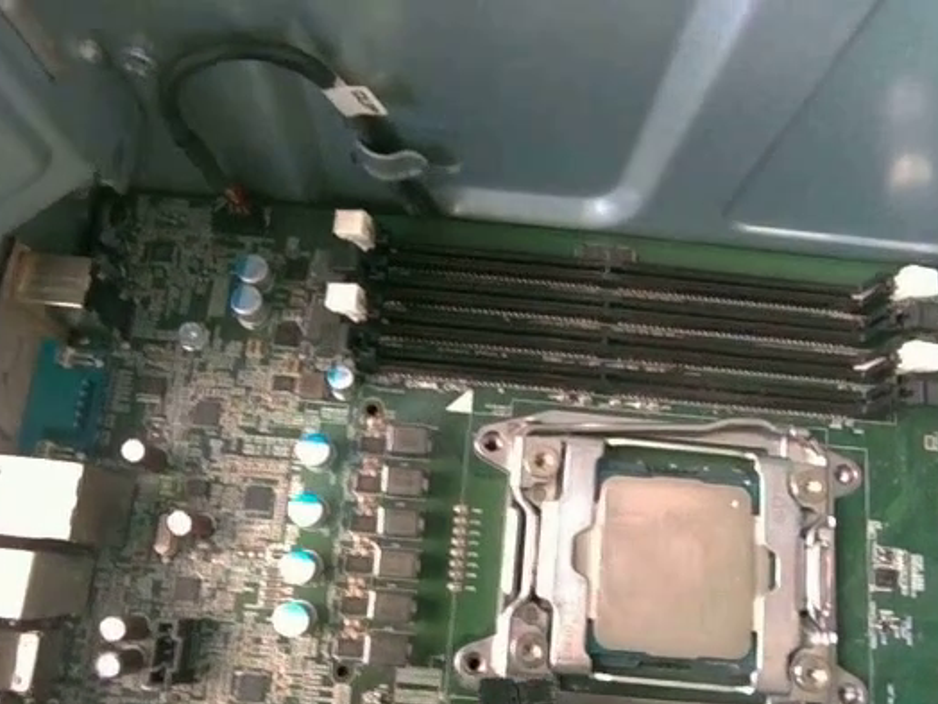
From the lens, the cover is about 6.9 inches away.
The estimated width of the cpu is 1.6 inches.
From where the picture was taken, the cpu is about 6.8 inches away.
